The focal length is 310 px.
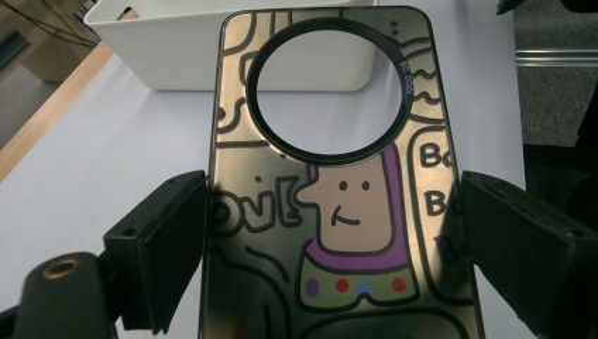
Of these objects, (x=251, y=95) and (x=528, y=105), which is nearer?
(x=251, y=95)

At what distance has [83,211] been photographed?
0.292 metres

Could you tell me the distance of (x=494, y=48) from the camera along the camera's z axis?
27.7 cm

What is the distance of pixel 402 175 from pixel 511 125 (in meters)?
0.201

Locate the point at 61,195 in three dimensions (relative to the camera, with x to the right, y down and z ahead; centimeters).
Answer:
(-24.4, 2.6, 31.0)

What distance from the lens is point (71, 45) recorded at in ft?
4.577

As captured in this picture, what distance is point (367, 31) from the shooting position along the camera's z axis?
10.5 centimetres

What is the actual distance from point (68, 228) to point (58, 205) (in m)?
0.036

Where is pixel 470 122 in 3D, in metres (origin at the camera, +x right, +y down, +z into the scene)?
(0.136, -0.038, 0.243)

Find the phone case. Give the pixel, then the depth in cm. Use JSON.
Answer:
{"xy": [339, 212], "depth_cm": 8.5}

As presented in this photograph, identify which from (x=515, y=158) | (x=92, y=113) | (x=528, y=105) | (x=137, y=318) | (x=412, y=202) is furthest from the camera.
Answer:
(x=528, y=105)

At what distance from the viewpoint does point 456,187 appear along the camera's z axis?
8.6 centimetres

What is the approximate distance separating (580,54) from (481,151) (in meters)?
1.042

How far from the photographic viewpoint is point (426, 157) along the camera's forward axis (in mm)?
90

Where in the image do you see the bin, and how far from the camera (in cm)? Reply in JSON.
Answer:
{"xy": [175, 43], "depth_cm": 28.3}

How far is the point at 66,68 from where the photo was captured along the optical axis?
156.3 centimetres

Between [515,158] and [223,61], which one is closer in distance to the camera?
[223,61]

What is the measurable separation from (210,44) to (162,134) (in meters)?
0.111

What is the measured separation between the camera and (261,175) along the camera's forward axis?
89mm
